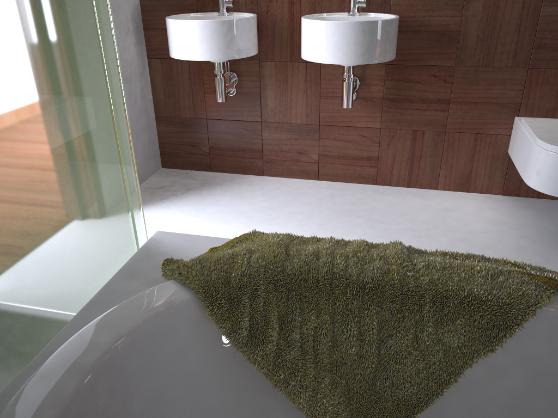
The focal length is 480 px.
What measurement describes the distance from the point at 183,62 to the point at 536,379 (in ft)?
7.25

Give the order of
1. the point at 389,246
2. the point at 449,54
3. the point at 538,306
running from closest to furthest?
the point at 538,306
the point at 389,246
the point at 449,54

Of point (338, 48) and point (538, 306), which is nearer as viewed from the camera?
point (538, 306)

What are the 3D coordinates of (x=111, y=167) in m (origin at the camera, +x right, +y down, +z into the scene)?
(-0.36, -0.09, 1.05)

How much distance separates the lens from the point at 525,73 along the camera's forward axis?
2196 millimetres

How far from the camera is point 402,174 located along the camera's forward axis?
254cm

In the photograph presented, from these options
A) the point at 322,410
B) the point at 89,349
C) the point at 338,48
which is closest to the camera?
the point at 89,349

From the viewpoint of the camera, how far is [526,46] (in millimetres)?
2148

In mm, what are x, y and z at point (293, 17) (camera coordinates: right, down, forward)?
(70, -926, 2330)

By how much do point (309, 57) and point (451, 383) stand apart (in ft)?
4.88

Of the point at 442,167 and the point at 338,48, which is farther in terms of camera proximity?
the point at 442,167

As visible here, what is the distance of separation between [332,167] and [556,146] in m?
1.10

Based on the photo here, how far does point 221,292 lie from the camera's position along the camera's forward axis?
0.94 m

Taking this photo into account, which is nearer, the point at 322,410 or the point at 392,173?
the point at 322,410

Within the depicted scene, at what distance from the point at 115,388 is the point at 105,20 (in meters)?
0.71

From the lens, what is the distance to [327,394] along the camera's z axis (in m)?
1.00

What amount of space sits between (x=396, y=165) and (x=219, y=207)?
94 cm

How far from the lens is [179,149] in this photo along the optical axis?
9.19 feet

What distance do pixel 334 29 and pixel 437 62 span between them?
62 cm

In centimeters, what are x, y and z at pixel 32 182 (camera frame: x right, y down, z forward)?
(-42, -5, 82)

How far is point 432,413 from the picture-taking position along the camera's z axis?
3.39 feet

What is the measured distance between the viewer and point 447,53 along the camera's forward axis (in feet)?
7.34

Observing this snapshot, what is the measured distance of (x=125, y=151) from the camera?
1.10m
